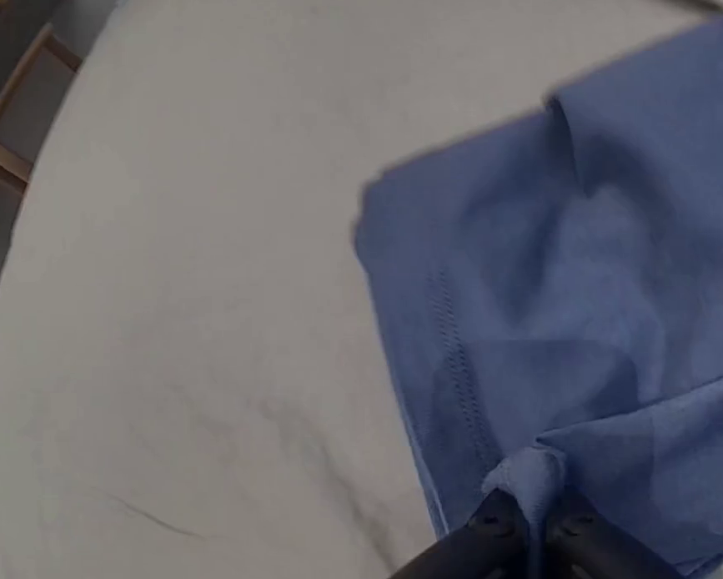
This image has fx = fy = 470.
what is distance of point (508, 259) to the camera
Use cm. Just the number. 13.7
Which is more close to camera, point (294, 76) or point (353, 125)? point (353, 125)
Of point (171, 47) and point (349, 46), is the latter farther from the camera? no
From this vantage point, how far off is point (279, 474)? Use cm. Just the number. 17.2
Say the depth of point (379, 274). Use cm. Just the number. 16.3
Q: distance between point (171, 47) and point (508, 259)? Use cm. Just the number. 46.5
